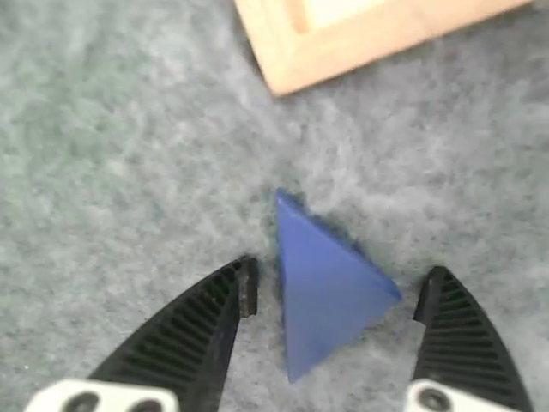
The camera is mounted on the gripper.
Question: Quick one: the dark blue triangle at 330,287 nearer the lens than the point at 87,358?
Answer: yes

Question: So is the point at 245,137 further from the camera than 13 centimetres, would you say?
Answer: no

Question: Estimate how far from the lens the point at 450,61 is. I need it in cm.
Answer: 8.8

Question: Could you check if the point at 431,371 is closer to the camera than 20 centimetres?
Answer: yes

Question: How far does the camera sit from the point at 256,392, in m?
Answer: 0.139

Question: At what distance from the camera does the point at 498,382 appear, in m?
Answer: 0.077

